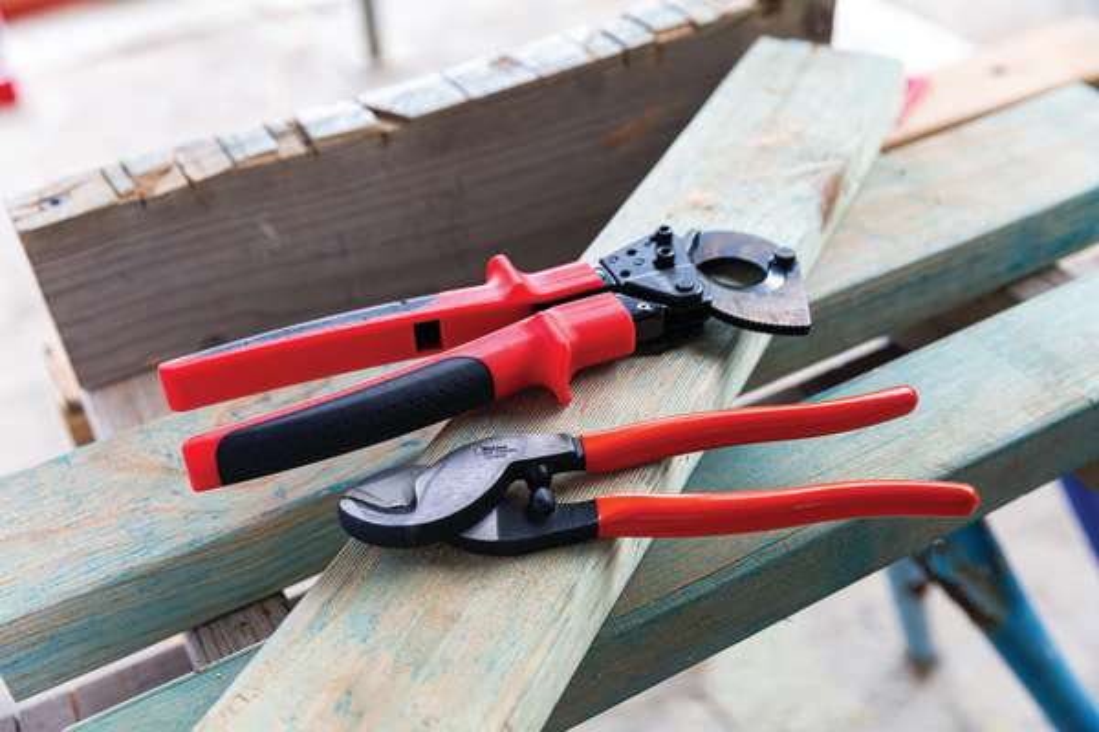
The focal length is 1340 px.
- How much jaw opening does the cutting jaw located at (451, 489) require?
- Approx. 2.7 centimetres.
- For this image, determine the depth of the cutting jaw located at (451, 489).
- Approx. 47.8 centimetres.
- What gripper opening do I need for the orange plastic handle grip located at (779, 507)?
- Approx. 1.3 centimetres.
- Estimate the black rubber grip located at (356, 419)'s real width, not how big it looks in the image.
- Approx. 2.0 centimetres.
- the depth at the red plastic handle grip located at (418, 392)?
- Approx. 50.1 centimetres.
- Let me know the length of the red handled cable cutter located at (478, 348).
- Approx. 25.1 centimetres.
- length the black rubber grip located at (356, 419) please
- Approx. 10.5 centimetres.
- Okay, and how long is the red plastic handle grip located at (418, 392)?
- Approx. 17.7 centimetres.
